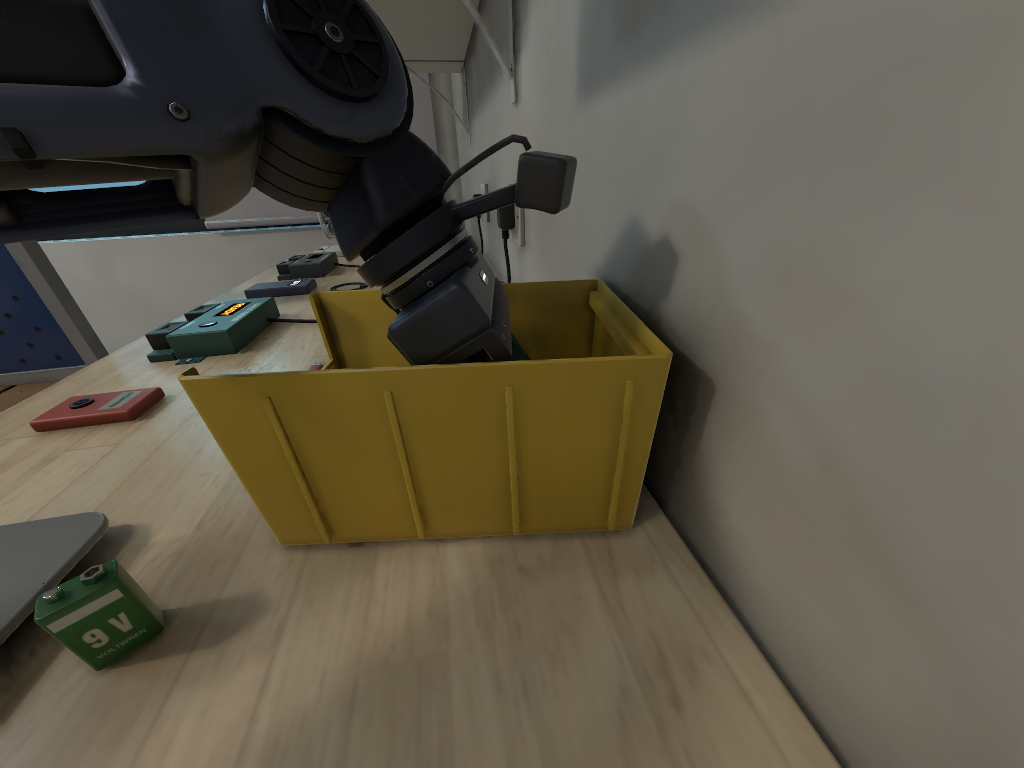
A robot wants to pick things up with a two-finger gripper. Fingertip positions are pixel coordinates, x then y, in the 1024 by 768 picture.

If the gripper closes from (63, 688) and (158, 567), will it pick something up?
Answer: Yes

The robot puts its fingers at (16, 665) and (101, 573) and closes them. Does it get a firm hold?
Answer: No

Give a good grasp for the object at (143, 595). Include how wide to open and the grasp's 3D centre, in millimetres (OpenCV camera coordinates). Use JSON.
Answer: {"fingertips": [[67, 673], [152, 577]], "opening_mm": 44, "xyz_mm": [-195, 116, 179]}

